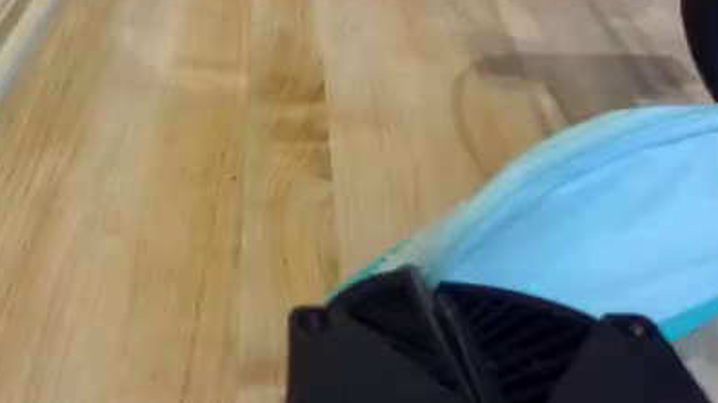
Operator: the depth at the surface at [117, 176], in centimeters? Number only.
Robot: 31
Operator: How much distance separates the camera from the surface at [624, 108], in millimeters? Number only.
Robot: 450
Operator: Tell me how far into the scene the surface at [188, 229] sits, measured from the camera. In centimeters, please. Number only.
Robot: 30
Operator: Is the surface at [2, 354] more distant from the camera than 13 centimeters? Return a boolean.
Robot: true
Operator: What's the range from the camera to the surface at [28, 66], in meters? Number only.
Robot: 0.36
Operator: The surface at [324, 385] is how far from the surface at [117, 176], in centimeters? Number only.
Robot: 23
